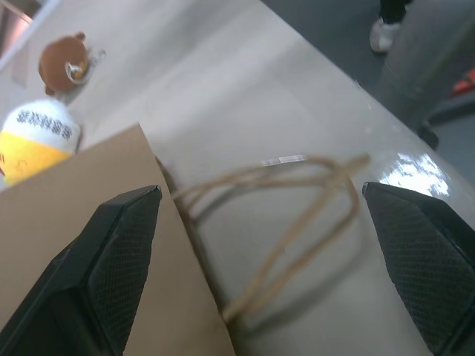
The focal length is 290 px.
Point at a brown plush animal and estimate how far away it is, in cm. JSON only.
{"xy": [68, 50], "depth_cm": 35.0}
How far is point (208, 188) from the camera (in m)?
0.192
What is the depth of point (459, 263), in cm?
6.1
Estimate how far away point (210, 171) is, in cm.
19.8
